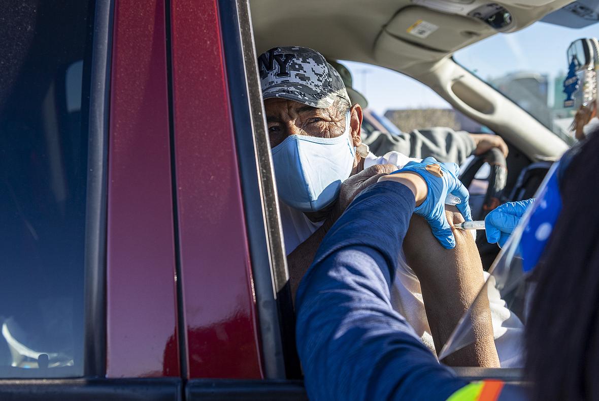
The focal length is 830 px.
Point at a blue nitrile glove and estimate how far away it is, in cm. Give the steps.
Location: (438, 197)
Opposite edges: (430, 157), (452, 247)
Size in the image = √((452 - 430)² + (247 - 157)²) = 93 px
True size ≈ 13.1 cm
Distance = focal length × true size / size in the image = 830 × 13.1 / 93 = 116.9 cm
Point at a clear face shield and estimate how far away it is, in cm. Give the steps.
Location: (512, 266)
Opposite edges: (440, 360), (559, 163)
Size in the image = √((559 - 440)² + (360 - 163)²) = 230 px
True size ≈ 22.8 cm
Distance = focal length × true size / size in the image = 830 × 22.8 / 230 = 82.3 cm
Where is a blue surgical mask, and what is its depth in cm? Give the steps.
Location: (313, 168)
Opposite edges: (279, 197), (350, 134)
Size in the image = √((350 - 279)² + (197 - 134)²) = 95 px
True size ≈ 14.6 cm
Distance = focal length × true size / size in the image = 830 × 14.6 / 95 = 127.6 cm
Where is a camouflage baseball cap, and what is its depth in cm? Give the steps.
Location: (300, 76)
Opposite edges: (258, 63), (346, 93)
Size in the image = √((346 - 258)² + (93 - 63)²) = 93 px
True size ≈ 15.8 cm
Distance = focal length × true size / size in the image = 830 × 15.8 / 93 = 141.0 cm
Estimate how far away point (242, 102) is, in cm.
98.5
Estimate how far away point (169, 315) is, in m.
0.944
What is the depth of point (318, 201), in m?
1.277
